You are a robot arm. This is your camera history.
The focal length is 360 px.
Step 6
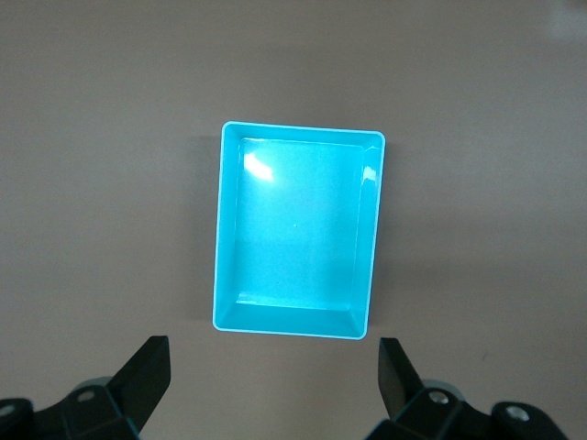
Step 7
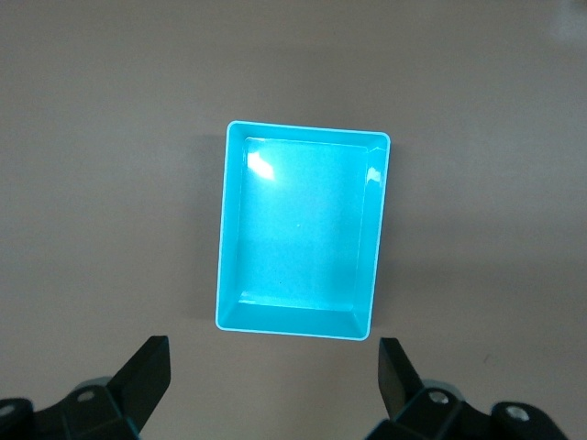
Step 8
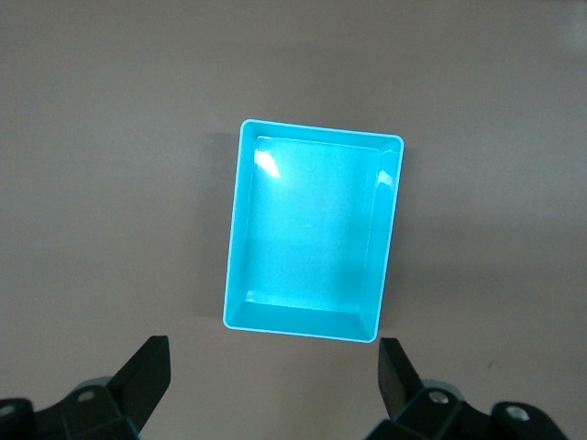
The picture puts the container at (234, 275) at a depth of 57.7 cm.
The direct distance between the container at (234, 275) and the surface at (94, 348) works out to 32.8 cm.
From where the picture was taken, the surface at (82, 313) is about 65.3 cm away.
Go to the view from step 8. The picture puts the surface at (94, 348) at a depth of 66.1 cm.
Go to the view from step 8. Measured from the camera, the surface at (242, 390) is 67.3 cm away.
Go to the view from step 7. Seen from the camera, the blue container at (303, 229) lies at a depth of 64.0 cm.
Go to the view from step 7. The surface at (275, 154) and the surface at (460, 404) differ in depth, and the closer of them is the surface at (460, 404).
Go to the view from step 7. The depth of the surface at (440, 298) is 65.6 cm.
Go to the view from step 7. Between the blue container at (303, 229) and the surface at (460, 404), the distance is 54.0 cm.
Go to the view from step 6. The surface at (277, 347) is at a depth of 66.5 cm.
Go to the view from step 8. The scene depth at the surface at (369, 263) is 62.8 cm.
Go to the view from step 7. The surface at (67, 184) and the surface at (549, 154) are 86.2 cm apart.
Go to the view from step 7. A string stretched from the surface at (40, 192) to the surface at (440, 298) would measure 75.1 cm.
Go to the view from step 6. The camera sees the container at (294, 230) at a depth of 64.1 cm.
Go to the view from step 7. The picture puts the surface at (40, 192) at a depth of 62.8 cm.
